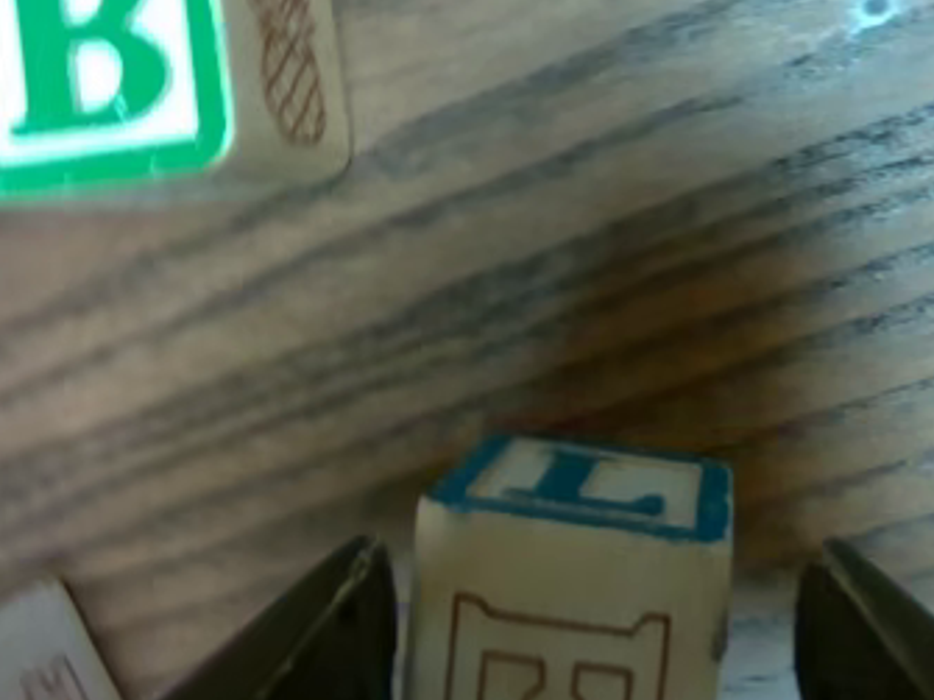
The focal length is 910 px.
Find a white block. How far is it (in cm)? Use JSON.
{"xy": [572, 536], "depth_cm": 8.4}
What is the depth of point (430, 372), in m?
0.12
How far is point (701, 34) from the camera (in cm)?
11.0
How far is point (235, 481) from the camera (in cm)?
12.0
